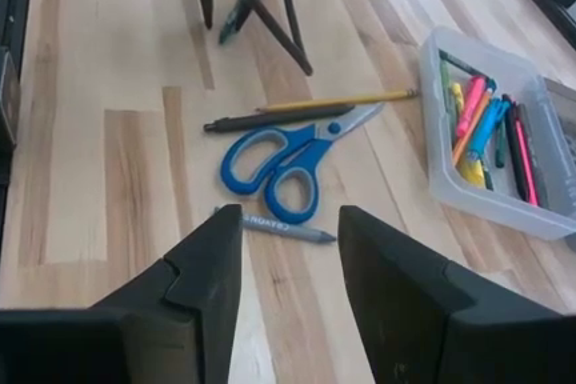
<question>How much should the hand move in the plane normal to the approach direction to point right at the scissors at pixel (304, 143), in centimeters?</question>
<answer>3.1 centimeters right, 6.1 centimeters down</answer>
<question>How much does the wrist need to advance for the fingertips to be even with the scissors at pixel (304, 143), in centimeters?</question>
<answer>around 22.3 centimeters</answer>
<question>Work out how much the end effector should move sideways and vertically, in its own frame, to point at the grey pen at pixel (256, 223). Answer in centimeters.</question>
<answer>0.7 centimeters left, 9.4 centimeters down</answer>
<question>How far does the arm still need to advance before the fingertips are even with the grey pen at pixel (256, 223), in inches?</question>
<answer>around 6.2 inches</answer>
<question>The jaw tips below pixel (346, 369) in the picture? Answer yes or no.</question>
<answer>no</answer>
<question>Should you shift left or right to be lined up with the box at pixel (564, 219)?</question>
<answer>right</answer>
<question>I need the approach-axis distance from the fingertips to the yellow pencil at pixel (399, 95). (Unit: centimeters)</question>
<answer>around 32.1 centimeters</answer>
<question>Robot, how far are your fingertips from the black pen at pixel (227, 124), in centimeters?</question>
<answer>around 22.4 centimeters</answer>
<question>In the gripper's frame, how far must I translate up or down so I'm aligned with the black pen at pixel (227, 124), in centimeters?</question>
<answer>4.4 centimeters down</answer>
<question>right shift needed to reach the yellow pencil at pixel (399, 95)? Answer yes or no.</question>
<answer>yes</answer>
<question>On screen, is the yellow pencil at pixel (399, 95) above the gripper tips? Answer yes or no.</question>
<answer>yes</answer>
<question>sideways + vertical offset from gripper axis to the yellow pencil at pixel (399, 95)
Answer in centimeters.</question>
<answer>13.5 centimeters right, 4.7 centimeters down</answer>
